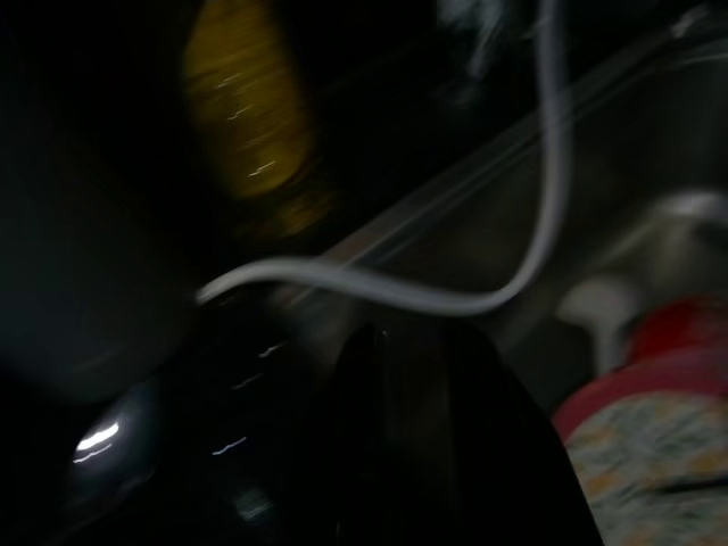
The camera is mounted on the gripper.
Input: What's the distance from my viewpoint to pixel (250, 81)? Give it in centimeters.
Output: Looks like 28 centimeters.
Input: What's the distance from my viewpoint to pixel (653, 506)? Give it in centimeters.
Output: Looks like 32 centimeters.
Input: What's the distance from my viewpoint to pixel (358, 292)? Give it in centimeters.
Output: Looks like 31 centimeters.
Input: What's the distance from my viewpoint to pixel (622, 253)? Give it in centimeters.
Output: Looks like 49 centimeters.
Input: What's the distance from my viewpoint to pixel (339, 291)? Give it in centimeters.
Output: Looks like 31 centimeters.
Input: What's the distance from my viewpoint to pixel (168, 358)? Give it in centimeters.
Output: Looks like 27 centimeters.
